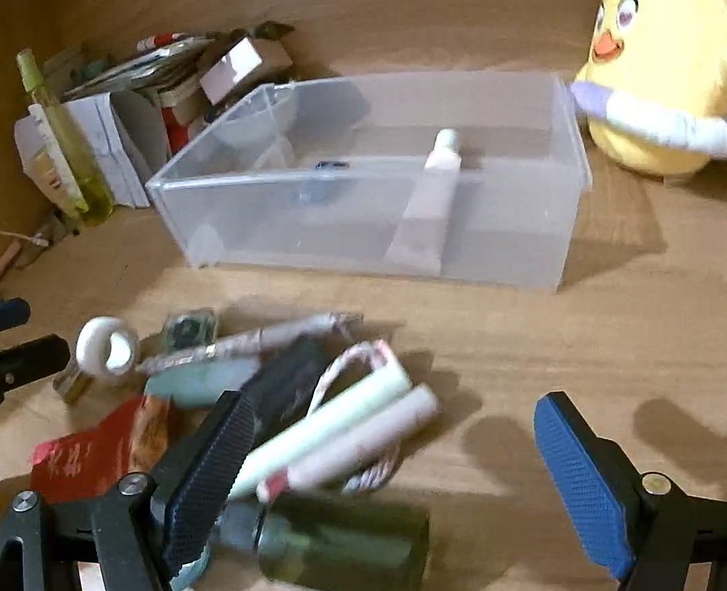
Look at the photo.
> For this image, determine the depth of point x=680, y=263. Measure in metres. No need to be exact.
0.21 metres
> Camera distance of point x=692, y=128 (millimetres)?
182 millimetres
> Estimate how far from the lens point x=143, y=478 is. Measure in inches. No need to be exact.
3 inches
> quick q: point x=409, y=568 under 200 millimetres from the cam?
Yes
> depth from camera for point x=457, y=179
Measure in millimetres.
182 millimetres
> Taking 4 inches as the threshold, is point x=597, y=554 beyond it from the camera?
No
